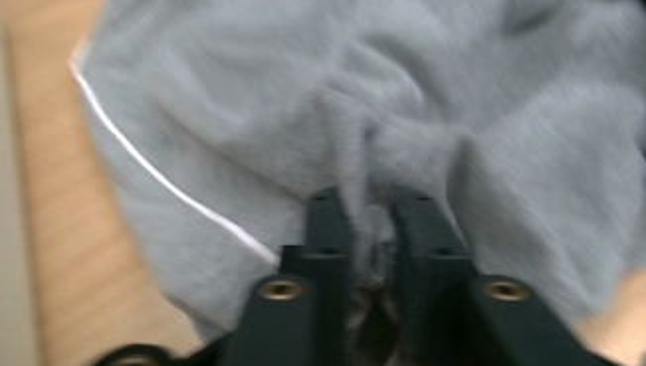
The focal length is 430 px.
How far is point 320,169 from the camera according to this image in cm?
14.3

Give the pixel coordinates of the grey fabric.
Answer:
[401,80]

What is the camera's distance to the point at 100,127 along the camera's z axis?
17.6 cm

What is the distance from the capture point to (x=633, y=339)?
122mm

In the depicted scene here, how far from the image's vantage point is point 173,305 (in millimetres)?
136

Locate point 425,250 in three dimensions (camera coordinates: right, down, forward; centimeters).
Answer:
(2.0, 1.3, 8.2)

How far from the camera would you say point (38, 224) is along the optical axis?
165 millimetres

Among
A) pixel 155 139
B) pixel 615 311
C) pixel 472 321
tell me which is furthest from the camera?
pixel 155 139

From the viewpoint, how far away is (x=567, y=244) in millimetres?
126

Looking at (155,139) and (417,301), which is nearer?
(417,301)

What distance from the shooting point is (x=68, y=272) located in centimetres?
15.4

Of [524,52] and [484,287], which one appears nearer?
[484,287]

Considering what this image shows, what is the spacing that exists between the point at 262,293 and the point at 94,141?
0.448ft

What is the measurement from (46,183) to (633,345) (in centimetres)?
21.4

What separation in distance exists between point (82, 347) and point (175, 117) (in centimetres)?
8.9

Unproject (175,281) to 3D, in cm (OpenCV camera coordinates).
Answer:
(-4.6, 3.1, 13.2)

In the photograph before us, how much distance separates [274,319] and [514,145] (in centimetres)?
12.1

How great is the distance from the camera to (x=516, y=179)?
0.140 meters
